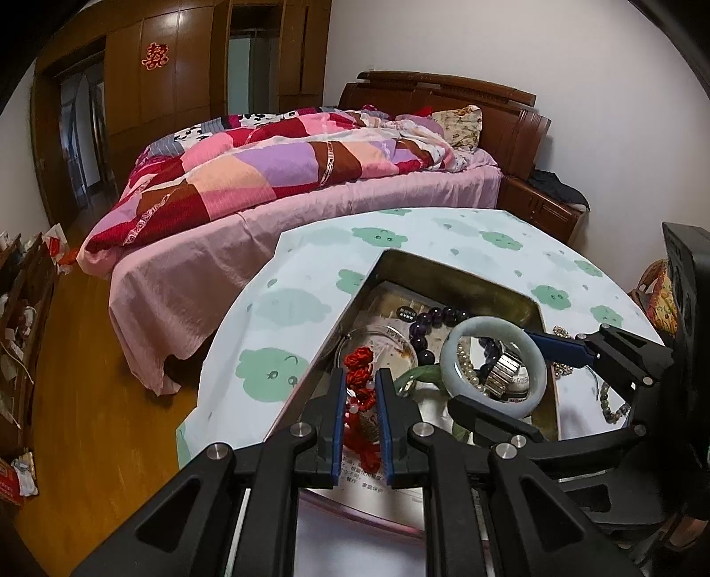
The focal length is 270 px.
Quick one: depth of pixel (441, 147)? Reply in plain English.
The camera sees pixel (441, 147) at a depth of 115.6 centimeters.
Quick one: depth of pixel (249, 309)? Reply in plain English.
The camera sees pixel (249, 309) at a depth of 23.2 centimeters.
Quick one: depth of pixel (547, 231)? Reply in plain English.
The camera sees pixel (547, 231) at a depth of 126.3 centimeters.
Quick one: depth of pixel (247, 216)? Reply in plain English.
The camera sees pixel (247, 216) at a depth of 67.1 centimeters.
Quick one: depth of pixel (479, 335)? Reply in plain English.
The camera sees pixel (479, 335) at a depth of 16.7 centimeters.
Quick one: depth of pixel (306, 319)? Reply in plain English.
The camera sees pixel (306, 319) at a depth of 21.9 centimeters.
